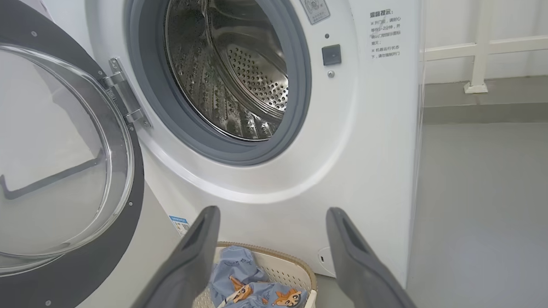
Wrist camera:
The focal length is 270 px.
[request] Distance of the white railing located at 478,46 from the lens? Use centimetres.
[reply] Depth: 101.5 cm.
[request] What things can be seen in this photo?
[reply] A washing machine with its round door open, a basket with blue fabric in it, a white railing, and two dark gripper fingers are in view.
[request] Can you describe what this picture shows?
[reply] A gripper is held in front of a white front-loading washing machine with its door open, above a basket holding blue fabric with an orange pattern.
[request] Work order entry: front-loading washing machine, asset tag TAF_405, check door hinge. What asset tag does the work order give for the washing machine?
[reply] The work order gives the asset tag as TAF_405.
